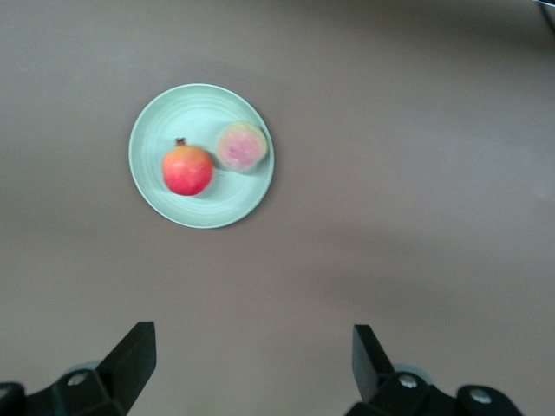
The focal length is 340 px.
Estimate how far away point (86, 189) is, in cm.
55.9
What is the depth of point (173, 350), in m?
0.611
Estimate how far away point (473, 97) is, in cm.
52.7
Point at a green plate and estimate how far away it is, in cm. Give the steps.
Pixel: (193, 112)
Edge pixels: (129, 156), (273, 156)
Span in pixels = 273 − 129 = 144 px
Physical span ≈ 22.9 cm
Distance = focal length × physical span ÷ span in pixels = 340 × 22.9 ÷ 144 = 54.1 cm
